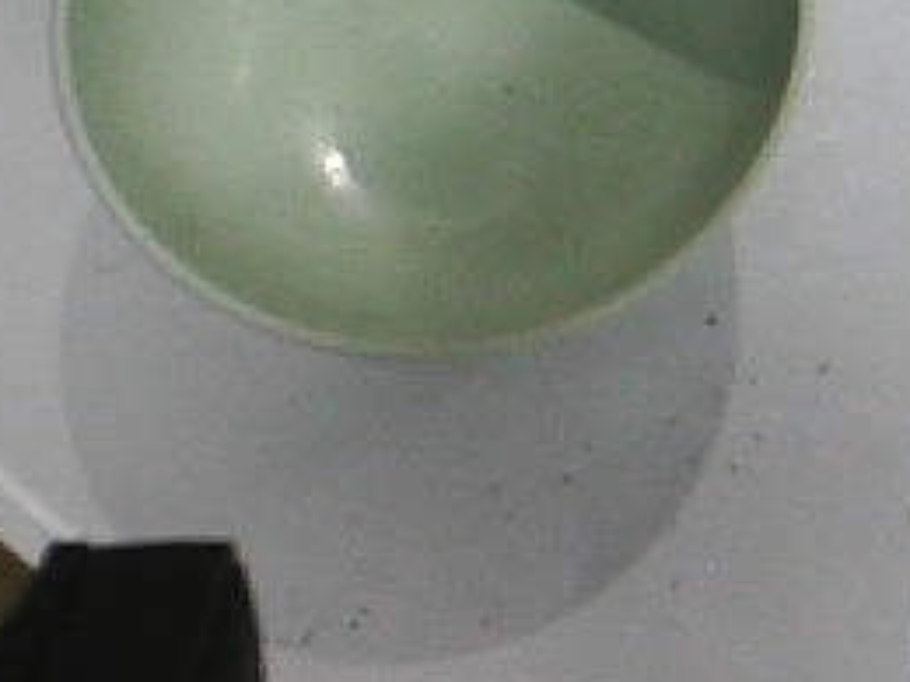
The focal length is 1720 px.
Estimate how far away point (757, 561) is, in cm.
32.7
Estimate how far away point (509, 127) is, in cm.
34.9
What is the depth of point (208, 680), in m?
0.098
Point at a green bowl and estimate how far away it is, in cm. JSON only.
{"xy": [435, 1], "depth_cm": 35.6}
